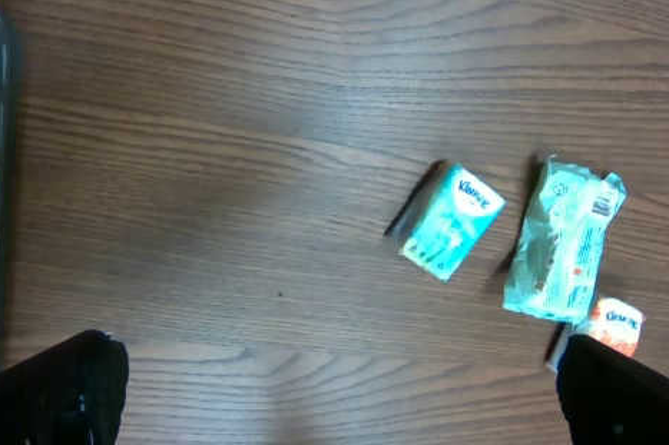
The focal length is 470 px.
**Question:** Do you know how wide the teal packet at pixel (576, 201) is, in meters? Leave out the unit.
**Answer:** 0.061

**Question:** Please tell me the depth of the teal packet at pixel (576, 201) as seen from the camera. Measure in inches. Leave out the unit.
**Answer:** 13.5

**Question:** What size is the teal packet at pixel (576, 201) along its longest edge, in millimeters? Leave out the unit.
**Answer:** 115

